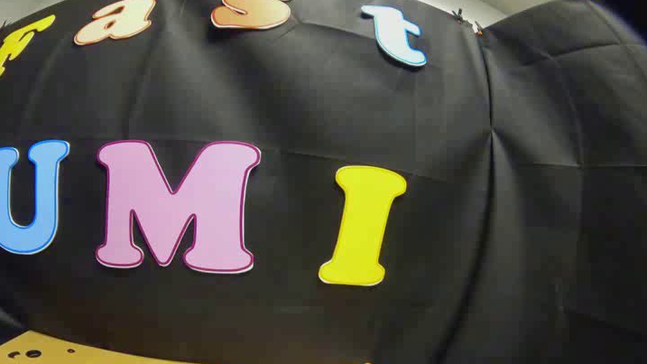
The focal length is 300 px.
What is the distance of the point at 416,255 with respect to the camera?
2.249 ft

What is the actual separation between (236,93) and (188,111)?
0.112 meters

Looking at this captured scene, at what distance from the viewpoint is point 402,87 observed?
68.2cm

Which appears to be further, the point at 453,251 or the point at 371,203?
the point at 453,251

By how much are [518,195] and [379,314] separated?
0.517 m

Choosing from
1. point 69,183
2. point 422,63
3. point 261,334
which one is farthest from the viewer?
point 422,63

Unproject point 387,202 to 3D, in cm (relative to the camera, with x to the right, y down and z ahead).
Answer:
(14.9, 5.0, 65.9)

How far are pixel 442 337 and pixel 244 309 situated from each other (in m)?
0.581

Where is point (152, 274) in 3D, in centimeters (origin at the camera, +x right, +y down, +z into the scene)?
(-37.3, 21.3, 51.8)

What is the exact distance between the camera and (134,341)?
1.648ft

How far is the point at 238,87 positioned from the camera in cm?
58.6

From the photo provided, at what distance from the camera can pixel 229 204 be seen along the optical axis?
56.8cm

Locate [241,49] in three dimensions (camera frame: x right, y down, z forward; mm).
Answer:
(-173, -361, 589)

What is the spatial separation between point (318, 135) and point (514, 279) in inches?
24.47

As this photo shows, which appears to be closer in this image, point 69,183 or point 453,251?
point 69,183

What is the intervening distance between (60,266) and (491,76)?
4.346 ft

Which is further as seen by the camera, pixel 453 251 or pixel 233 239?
pixel 453 251

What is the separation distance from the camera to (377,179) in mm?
652

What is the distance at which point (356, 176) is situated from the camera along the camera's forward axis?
64.0 centimetres

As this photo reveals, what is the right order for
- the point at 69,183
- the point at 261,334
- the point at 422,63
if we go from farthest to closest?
1. the point at 422,63
2. the point at 261,334
3. the point at 69,183

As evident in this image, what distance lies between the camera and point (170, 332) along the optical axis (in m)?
0.530

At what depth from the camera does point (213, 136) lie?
567mm

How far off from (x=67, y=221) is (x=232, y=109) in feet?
1.540
